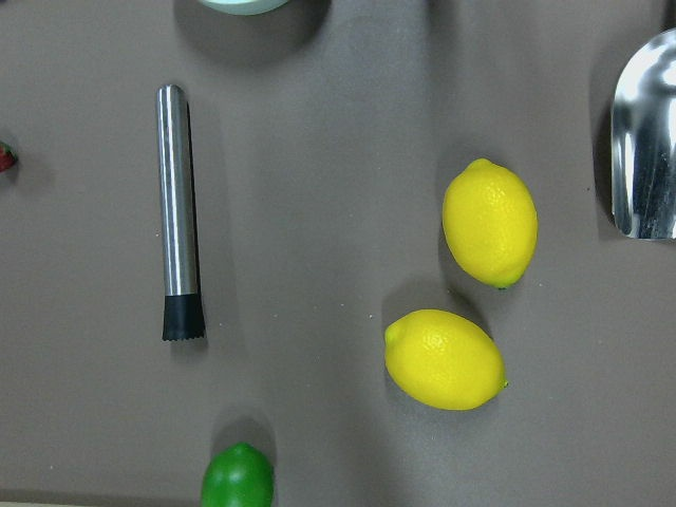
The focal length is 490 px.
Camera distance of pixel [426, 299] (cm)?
About 38.7 centimeters.

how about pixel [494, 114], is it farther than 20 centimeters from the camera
Yes.

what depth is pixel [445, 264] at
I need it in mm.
About 387 millimeters.

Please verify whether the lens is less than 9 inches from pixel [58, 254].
No.

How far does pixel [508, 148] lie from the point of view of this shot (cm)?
About 38.6 centimeters.

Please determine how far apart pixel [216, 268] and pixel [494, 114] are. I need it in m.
About 0.257 meters.

